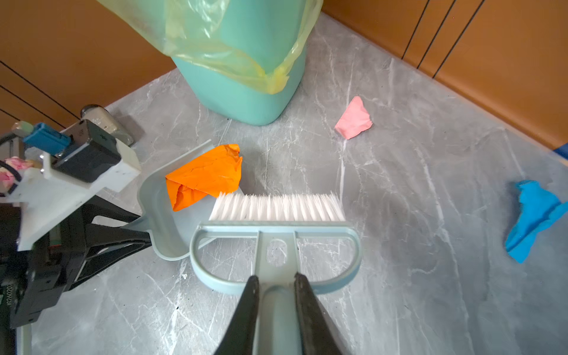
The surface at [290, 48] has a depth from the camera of 24 cm.
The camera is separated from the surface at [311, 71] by 41 cm.
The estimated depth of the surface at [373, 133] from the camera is 33 cm.
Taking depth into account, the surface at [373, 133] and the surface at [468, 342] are 26 cm apart.
